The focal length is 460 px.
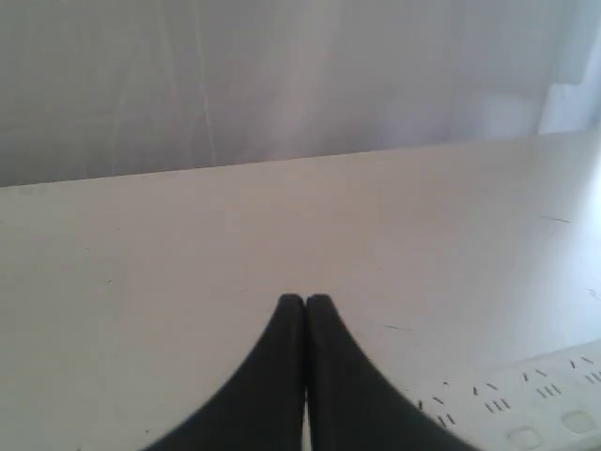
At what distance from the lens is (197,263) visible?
1.533 ft

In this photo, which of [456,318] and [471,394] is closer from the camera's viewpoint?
[471,394]

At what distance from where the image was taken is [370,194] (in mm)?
629

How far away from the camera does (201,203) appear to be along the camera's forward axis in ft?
1.934

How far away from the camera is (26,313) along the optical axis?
1.291ft

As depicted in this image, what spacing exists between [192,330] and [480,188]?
458 millimetres

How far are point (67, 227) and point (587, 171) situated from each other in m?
0.735

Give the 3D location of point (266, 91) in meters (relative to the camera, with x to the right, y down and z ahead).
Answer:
(-0.047, -0.163, 0.668)

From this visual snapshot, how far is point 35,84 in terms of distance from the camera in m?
0.576

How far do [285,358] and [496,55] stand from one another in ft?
2.671

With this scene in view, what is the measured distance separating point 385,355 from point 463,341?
68 millimetres

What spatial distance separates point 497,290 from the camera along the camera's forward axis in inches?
17.41

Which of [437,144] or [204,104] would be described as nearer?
[204,104]

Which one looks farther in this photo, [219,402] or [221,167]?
[221,167]

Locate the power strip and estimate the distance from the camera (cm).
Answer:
(526, 405), 29.2 cm

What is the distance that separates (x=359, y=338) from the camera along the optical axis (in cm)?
37.9

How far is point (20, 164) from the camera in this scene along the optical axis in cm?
62.3

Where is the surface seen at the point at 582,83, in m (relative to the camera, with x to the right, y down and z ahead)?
(0.534, -0.229, 0.879)
